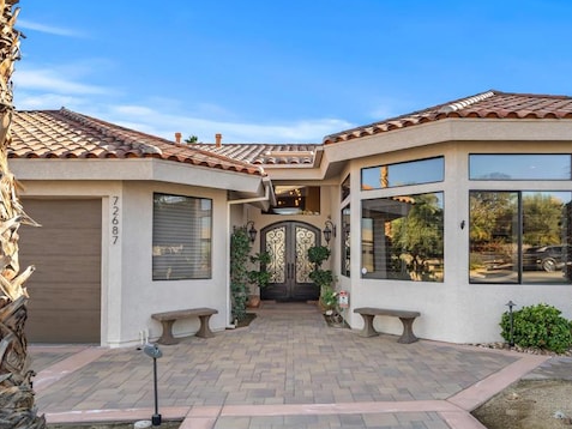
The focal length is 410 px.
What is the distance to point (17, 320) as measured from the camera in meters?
3.19

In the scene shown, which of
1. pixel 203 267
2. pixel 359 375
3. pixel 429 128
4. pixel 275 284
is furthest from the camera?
pixel 275 284

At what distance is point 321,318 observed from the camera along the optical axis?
36.2 feet

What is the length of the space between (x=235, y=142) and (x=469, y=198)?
1357cm

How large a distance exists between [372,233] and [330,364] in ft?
11.5

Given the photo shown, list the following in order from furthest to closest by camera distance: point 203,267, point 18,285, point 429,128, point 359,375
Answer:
point 203,267 → point 429,128 → point 359,375 → point 18,285

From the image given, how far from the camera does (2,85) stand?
3.31m

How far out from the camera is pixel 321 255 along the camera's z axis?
13132 mm

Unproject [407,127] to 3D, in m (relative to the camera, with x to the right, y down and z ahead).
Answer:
(2.36, -1.70, 7.97)

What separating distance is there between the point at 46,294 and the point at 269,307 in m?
6.71

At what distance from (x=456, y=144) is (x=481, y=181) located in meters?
0.86

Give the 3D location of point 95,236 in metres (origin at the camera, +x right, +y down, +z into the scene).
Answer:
(-3.76, 0.44, 8.00)

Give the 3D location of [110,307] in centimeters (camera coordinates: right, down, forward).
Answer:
(-335, 178, 778)

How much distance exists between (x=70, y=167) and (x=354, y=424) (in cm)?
652

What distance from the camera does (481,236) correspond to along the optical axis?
25.7 feet

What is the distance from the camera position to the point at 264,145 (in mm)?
18731

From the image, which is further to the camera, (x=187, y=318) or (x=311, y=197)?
(x=311, y=197)

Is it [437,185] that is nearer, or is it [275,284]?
[437,185]

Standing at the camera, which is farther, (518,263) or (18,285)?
(518,263)

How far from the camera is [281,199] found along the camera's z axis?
14.6 metres

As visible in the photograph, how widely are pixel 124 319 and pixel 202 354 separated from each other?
5.74 feet

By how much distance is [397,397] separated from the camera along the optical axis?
517cm

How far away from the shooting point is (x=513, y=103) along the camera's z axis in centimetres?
894
